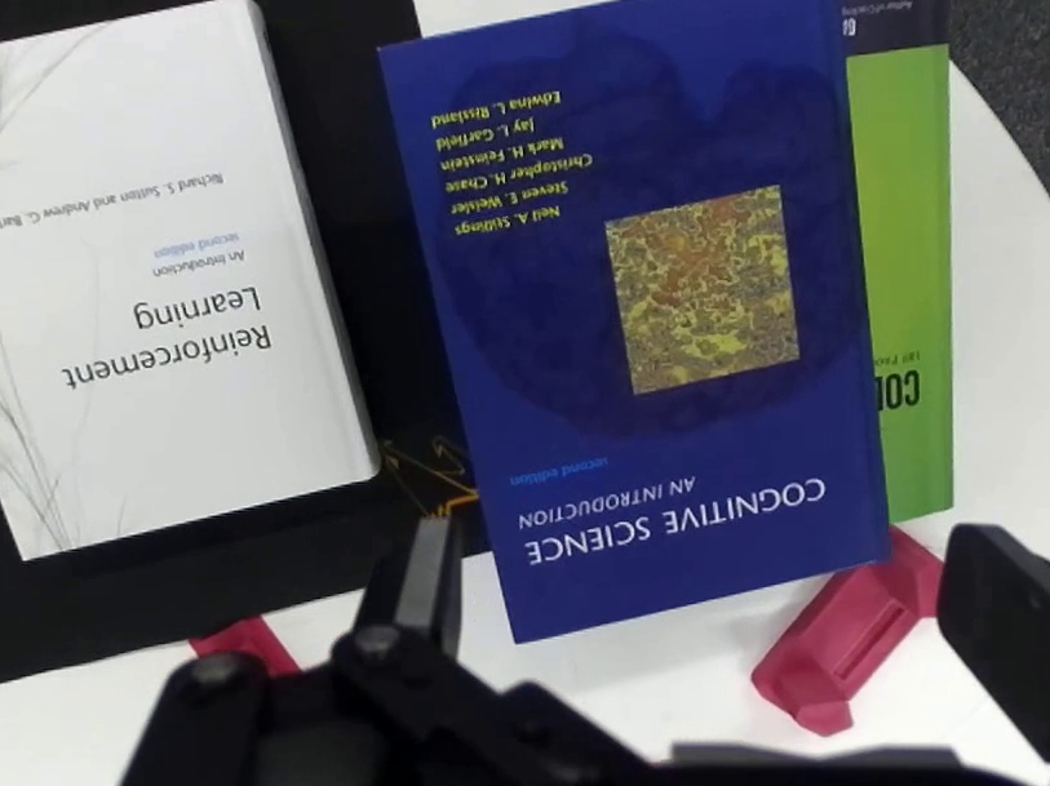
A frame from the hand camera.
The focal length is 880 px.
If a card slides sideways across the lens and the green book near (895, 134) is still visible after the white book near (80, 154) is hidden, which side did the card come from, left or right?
Left.
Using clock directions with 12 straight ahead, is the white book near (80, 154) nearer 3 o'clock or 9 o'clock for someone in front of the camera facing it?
3 o'clock.
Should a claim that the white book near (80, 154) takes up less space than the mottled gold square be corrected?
Yes.
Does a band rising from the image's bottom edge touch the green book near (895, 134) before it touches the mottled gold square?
No.
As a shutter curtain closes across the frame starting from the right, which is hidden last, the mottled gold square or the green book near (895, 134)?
The mottled gold square.
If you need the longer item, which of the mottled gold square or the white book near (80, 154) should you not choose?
The mottled gold square.
